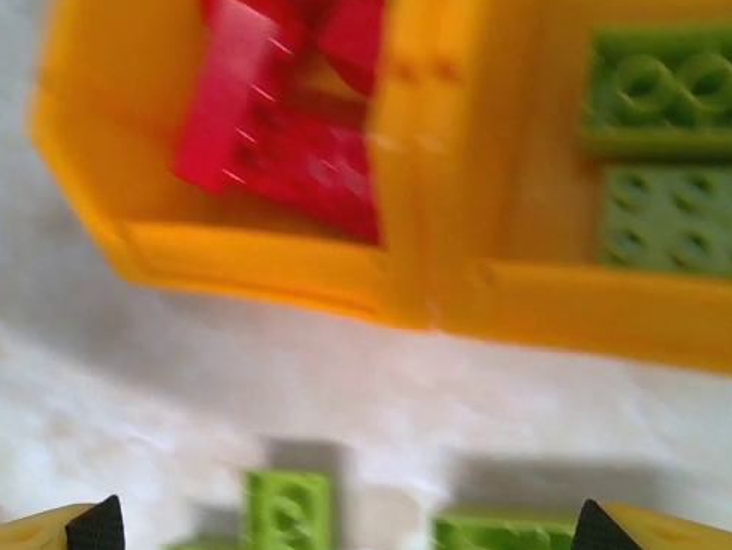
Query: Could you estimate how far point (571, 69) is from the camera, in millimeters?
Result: About 197 mm from the camera.
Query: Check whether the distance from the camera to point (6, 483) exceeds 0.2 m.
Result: yep
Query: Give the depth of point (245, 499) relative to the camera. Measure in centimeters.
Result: Maybe 20.3 cm.
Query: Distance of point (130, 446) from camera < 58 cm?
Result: yep
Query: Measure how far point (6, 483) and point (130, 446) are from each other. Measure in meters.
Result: Estimated: 0.076 m.
